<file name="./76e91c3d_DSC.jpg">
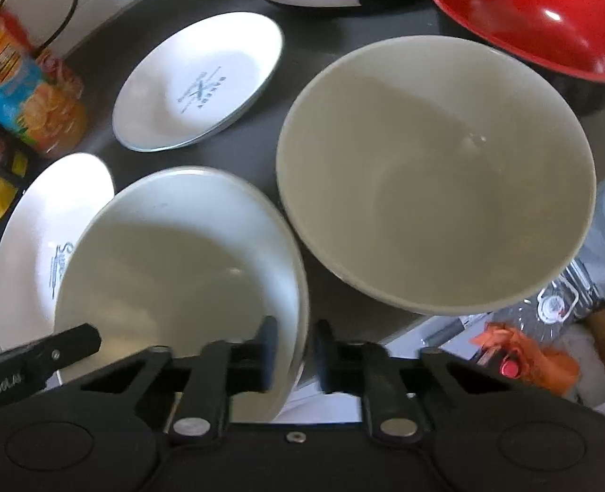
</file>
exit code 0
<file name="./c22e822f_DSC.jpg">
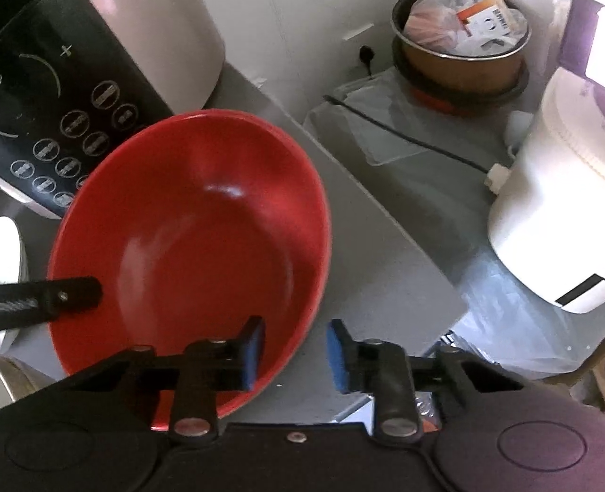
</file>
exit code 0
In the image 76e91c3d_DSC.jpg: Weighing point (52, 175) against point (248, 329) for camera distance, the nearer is point (248, 329).
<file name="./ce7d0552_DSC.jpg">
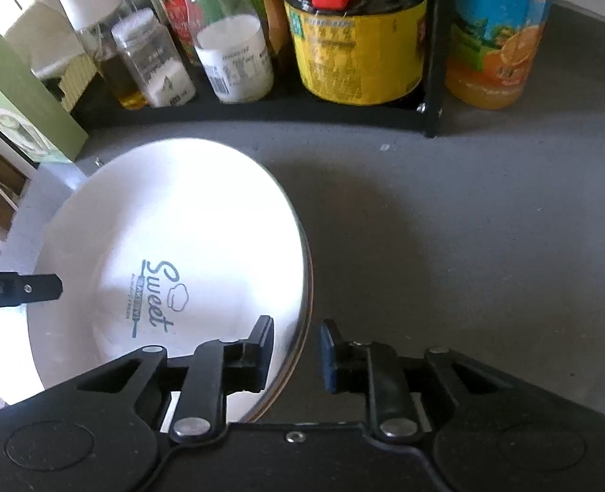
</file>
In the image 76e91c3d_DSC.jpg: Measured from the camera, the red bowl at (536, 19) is 20.4 centimeters away.
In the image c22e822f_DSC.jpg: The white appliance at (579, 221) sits 25.6 centimeters from the camera.
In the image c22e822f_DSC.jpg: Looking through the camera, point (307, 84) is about 70.2 centimeters away.
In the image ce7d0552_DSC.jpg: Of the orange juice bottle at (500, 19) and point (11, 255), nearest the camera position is the orange juice bottle at (500, 19).
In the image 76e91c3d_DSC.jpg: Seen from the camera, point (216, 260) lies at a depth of 19.1 centimeters.
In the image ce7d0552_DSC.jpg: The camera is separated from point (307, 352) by 20.8 centimeters.
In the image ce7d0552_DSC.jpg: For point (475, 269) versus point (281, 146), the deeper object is point (281, 146).
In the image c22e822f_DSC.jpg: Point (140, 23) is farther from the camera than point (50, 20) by 5.0 centimeters.
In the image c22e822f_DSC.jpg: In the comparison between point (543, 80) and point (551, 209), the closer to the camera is point (551, 209).
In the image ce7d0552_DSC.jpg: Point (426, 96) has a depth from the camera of 21.9 centimeters.
